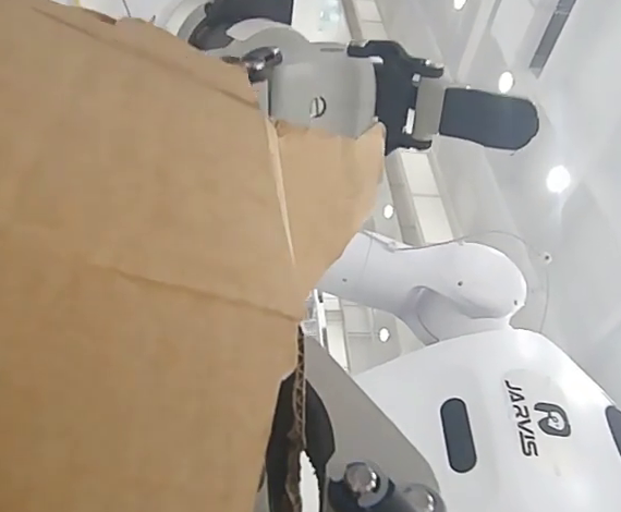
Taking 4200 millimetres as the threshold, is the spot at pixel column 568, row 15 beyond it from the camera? Yes.
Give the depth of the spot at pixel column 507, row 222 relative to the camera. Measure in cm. 586.5 centimetres.
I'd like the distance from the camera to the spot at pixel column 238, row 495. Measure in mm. 58 millimetres.
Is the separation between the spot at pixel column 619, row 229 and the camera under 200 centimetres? No.
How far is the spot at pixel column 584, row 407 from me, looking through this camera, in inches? 17.8 inches.
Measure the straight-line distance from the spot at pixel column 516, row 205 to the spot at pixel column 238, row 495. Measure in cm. 620.0 centimetres.
